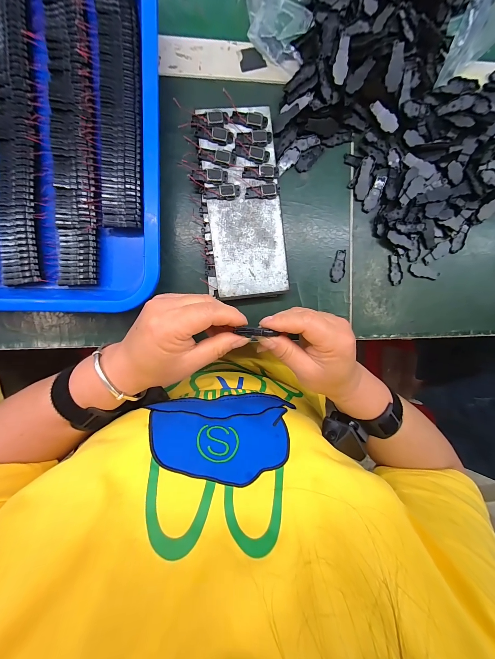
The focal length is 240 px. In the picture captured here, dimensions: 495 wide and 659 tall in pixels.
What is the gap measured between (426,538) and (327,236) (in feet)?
0.989

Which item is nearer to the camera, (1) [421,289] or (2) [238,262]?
(2) [238,262]

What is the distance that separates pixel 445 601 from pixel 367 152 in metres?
0.408

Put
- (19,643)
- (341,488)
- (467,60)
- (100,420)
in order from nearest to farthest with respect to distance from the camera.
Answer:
(19,643)
(341,488)
(100,420)
(467,60)

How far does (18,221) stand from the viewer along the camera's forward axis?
24.7 cm

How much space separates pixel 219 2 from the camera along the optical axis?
0.274 metres

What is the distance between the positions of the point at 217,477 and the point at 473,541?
0.228 m

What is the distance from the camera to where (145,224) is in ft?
0.759

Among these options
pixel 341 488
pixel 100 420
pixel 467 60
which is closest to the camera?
pixel 341 488

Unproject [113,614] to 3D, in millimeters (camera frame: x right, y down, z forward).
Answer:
(-73, 156, 133)

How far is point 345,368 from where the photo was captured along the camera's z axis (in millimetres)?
214

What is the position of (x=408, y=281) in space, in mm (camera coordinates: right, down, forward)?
(200, -59, 305)

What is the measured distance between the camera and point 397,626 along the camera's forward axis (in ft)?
0.462

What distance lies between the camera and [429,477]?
0.862 ft

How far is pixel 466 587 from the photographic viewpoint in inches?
6.65

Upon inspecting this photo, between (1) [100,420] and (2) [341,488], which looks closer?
(2) [341,488]

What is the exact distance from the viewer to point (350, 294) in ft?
0.990

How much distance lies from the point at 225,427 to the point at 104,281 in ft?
0.666

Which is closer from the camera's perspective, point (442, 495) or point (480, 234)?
point (442, 495)

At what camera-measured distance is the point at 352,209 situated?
297 millimetres

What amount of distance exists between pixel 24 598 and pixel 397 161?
481mm

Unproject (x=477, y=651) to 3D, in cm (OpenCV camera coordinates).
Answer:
(13.6, 19.0, 14.4)

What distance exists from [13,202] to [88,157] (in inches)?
3.44
